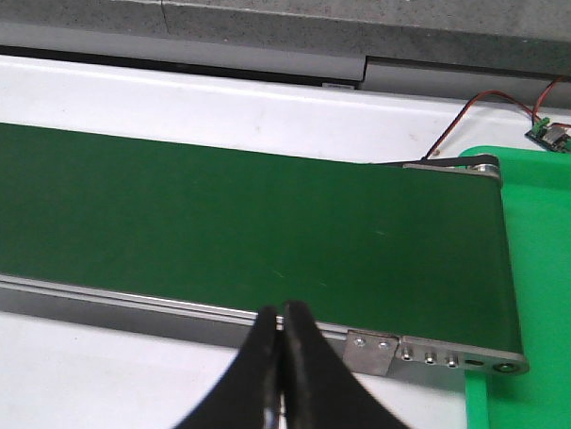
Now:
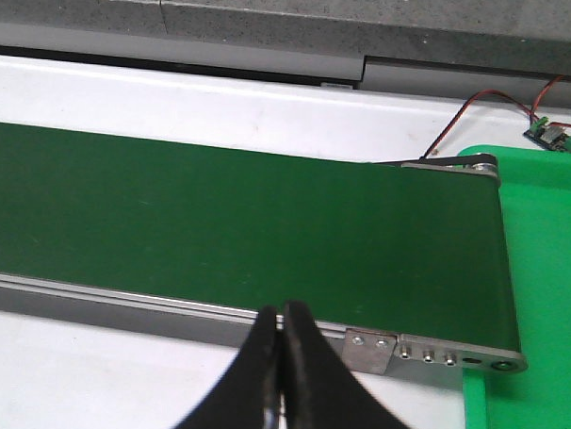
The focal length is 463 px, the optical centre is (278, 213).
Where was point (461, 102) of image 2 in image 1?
[462, 102]
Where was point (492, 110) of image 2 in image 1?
[493, 111]
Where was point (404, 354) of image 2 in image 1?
[406, 355]
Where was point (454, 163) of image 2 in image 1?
[456, 164]
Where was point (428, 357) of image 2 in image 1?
[430, 359]
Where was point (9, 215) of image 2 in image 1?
[10, 215]
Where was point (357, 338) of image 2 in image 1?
[359, 340]
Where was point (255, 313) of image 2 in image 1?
[255, 314]
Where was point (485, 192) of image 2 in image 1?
[487, 193]
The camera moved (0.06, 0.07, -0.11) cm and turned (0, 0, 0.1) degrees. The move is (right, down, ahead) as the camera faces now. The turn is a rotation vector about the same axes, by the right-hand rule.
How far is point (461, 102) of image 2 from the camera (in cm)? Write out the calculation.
Same point in image 1: (462, 102)
Lens distortion: small
Corrected for the turn = (462, 102) rotated by (0, 0, -0.1) degrees = (462, 102)
Parallax in x = 462 − 461 = 1 px, too small to triangulate
Estimated depth ≈ 53.8 cm
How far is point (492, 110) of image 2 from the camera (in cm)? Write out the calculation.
Same point in image 1: (493, 111)
Lens distortion: small
Corrected for the turn = (493, 111) rotated by (0, 0, -0.1) degrees = (493, 111)
Parallax in x = 493 − 492 = 1 px, too small to triangulate
Estimated depth ≈ 52.8 cm
